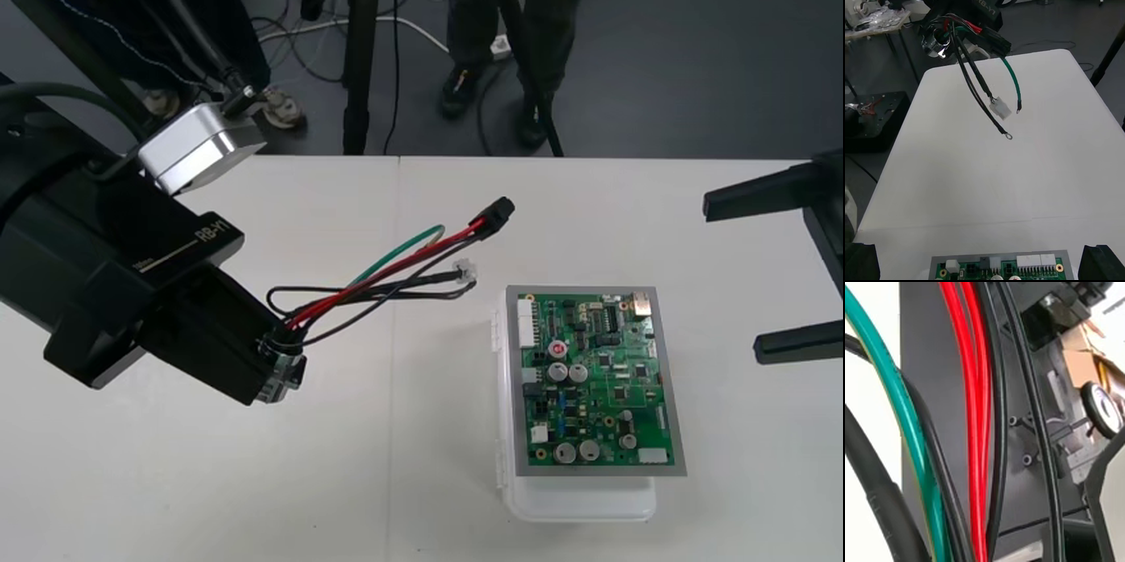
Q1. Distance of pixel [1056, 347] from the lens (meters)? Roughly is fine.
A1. 3.1

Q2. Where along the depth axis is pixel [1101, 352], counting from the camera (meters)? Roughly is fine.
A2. 3.0

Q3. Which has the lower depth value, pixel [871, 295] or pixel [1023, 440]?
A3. pixel [871, 295]

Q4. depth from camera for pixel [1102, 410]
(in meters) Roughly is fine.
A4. 2.5

